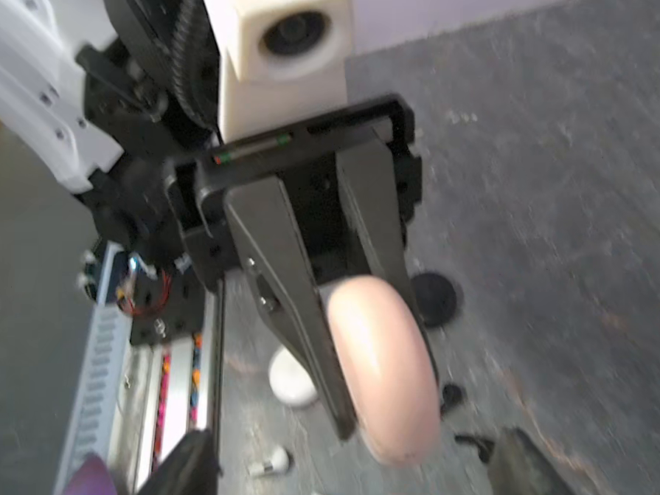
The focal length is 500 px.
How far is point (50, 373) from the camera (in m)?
0.478
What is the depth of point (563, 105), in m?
0.570
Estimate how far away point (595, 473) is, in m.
0.352
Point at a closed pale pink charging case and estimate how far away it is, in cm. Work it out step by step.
Pixel: (384, 369)
Edge pixels: (346, 382), (430, 356)
Apparent size = √((430 − 346)² + (382 − 356)²) = 88 px
Real size ≈ 2.4 cm
Distance = focal length × real size / apparent size = 500 × 2.4 / 88 = 13.6 cm
